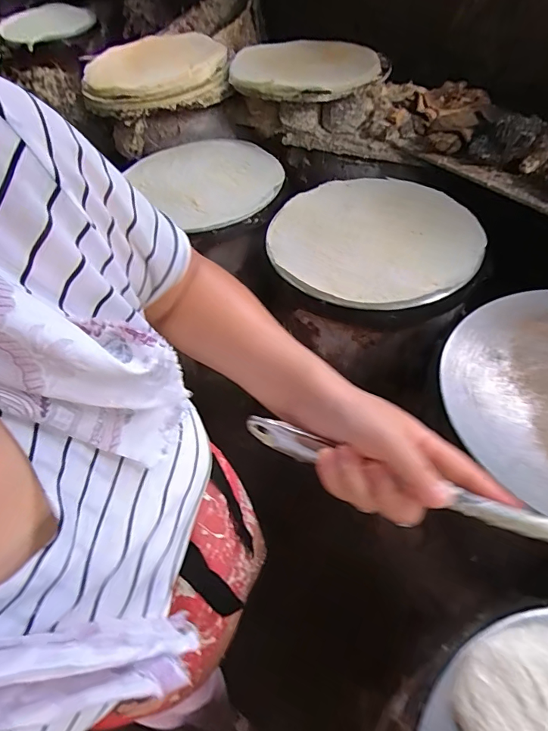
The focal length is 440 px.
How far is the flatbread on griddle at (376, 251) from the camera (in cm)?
78.0
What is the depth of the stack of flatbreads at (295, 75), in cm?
107.0
